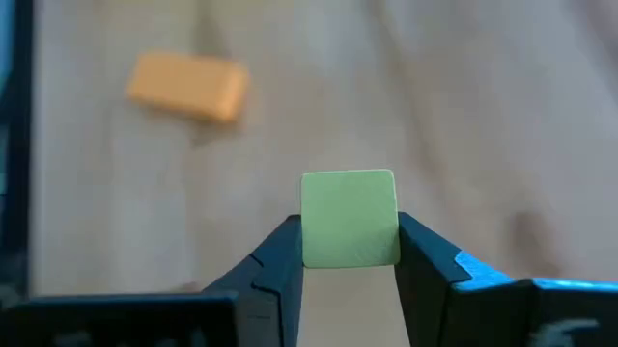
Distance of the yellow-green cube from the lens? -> 9.8 cm
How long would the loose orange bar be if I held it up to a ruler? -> 6.7 cm
